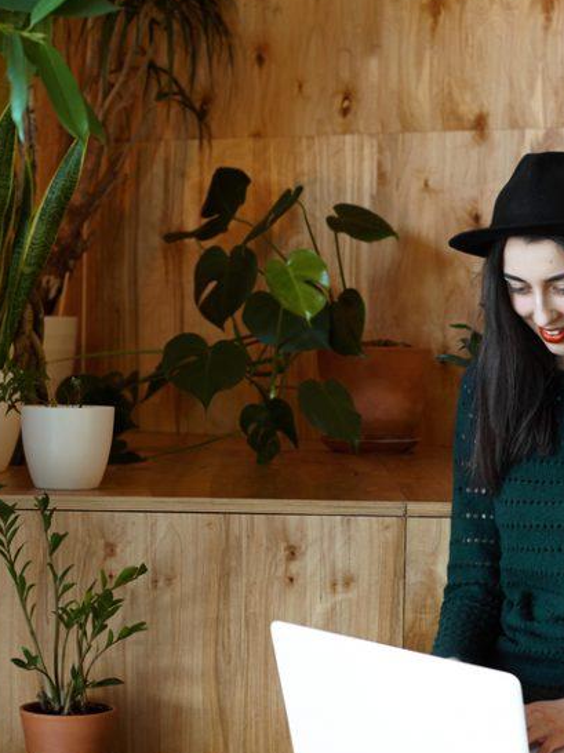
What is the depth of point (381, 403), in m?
3.461
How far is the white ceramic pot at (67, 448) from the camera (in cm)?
244.1
